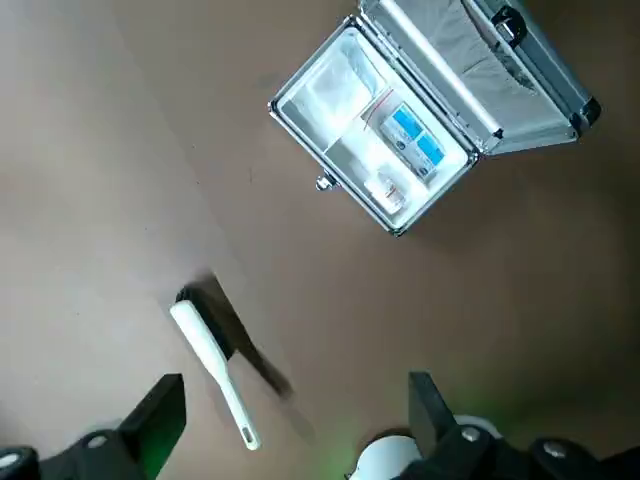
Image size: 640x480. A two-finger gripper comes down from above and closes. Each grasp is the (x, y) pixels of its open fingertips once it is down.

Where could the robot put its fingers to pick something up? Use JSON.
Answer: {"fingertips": [[201, 368], [239, 347]]}

